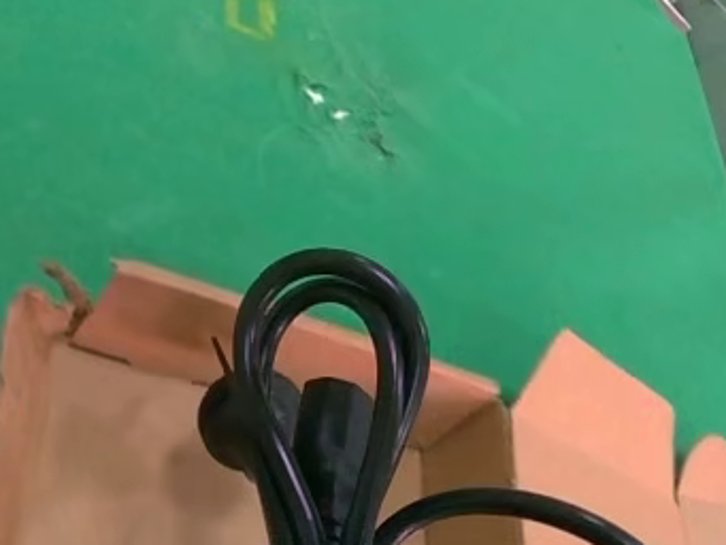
Input: Pixel (590, 118) nearer to the lens than pixel (556, 535)? True or false?
Output: False
Input: In terms of distance to the camera, which is greater: pixel (143, 452) or pixel (480, 158)?
Output: Pixel (480, 158)
Input: Am I right that pixel (152, 475) is closer to the camera than pixel (275, 58), or not? True or false?
Output: True
Input: Depth of pixel (558, 37) from the viewer?
Output: Approx. 66.3 cm
Input: Using depth, how far is pixel (143, 452) from pixel (480, 158)?
Output: Approx. 30.2 cm
